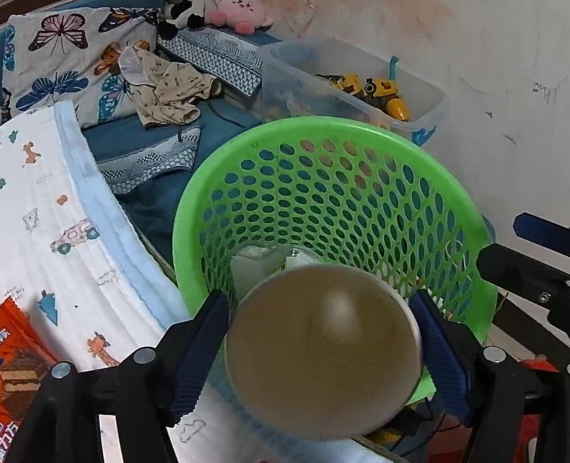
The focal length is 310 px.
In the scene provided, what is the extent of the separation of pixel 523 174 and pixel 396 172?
0.615 m

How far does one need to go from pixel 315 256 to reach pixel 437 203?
20.5cm

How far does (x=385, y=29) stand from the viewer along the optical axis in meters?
0.693

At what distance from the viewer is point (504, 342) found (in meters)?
0.920

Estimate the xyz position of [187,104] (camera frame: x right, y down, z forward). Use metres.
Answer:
(-0.299, -0.374, 0.847)

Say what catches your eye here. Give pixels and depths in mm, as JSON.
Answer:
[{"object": "paper cup", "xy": [323, 350], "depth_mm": 117}, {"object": "green basket", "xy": [449, 193], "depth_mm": 276}]

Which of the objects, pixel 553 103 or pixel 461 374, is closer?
pixel 461 374

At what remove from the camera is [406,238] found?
0.345 metres

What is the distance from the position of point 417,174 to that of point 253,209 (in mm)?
182

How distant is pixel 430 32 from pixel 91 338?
0.892m

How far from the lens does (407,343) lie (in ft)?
0.328

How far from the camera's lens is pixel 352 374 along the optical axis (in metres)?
0.111

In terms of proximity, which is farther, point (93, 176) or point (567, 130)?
point (567, 130)

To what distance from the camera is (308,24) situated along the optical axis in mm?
837

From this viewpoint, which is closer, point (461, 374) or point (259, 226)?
point (461, 374)

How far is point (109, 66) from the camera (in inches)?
30.85

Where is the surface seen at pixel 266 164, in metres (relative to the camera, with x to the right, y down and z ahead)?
(-0.019, -0.067, 0.310)

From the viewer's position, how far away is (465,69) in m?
0.615
